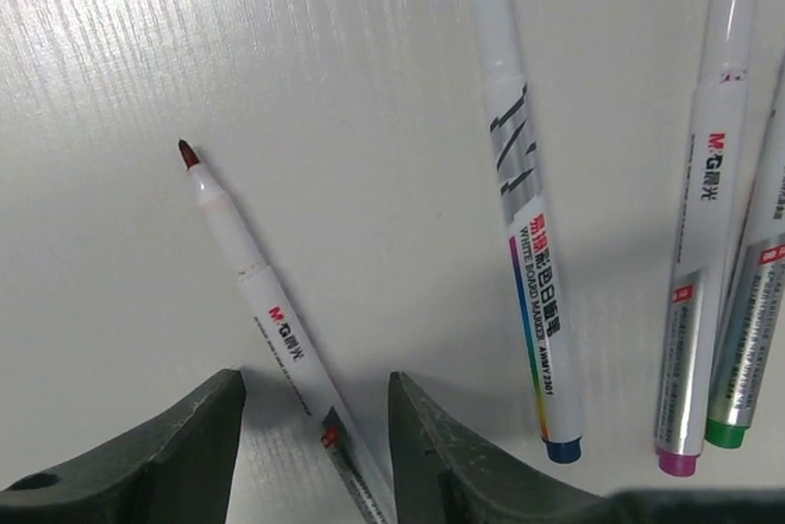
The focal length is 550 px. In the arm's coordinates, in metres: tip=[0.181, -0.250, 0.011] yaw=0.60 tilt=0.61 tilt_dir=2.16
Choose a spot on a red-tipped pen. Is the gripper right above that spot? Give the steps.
Red-tipped pen: pixel (190, 157)
Where the gripper would land: (341, 387)
Gap right in the picture ≈ -0.036 m
Gap up in the picture ≈ 0.060 m
Picture right, in the arm's axes = (cos(yaw), sin(yaw)) = (cos(0.60), sin(0.60)) = (0.825, 0.565)
Picture up, in the arm's axes = (-sin(yaw), cos(yaw)) = (-0.565, 0.825)
Move = gap right · picture right + gap up · picture up = -0.036 · (0.825, 0.565) + 0.060 · (-0.565, 0.825) = (-0.064, 0.029) m
Target = tip + move = (0.181, -0.250) + (-0.064, 0.029) = (0.117, -0.221) m
Distance to move = √((-0.064)² + 0.029²) = 0.070 m
Lined up (within 0.02 m)? 0.070 ≥ 0.02, so no
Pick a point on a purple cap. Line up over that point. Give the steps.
Purple cap: pixel (675, 464)
Where the gripper would land: (341, 387)
Gap right in the picture ≈ 0.091 m
Gap up in the picture ≈ -0.020 m
Picture right, in the arm's axes = (cos(yaw), sin(yaw)) = (cos(0.60), sin(0.60)) = (0.825, 0.565)
Picture up, in the arm's axes = (-sin(yaw), cos(yaw)) = (-0.565, 0.825)
Move = gap right · picture right + gap up · picture up = 0.091 · (0.825, 0.565) + (-0.020) · (-0.565, 0.825) = (0.086, 0.035) m
Target = tip + move = (0.181, -0.250) + (0.086, 0.035) = (0.267, -0.215) m
Distance to move = √(0.086² + 0.035²) = 0.093 m
Lined up to begin with (within 0.02 m)? 0.093 ≥ 0.02, so no
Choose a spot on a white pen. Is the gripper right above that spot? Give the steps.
White pen: pixel (706, 250)
Where the gripper would land: (341, 387)
Gap right in the picture ≈ 0.089 m
Gap up in the picture ≈ 0.038 m
Picture right, in the arm's axes = (cos(yaw), sin(yaw)) = (cos(0.60), sin(0.60)) = (0.825, 0.565)
Picture up, in the arm's axes = (-sin(yaw), cos(yaw)) = (-0.565, 0.825)
Move = gap right · picture right + gap up · picture up = 0.089 · (0.825, 0.565) + 0.038 · (-0.565, 0.825) = (0.052, 0.082) m
Target = tip + move = (0.181, -0.250) + (0.052, 0.082) = (0.233, -0.168) m
Distance to move = √(0.052² + 0.082²) = 0.097 m
Lined up (within 0.02 m)? 0.097 ≥ 0.02, so no
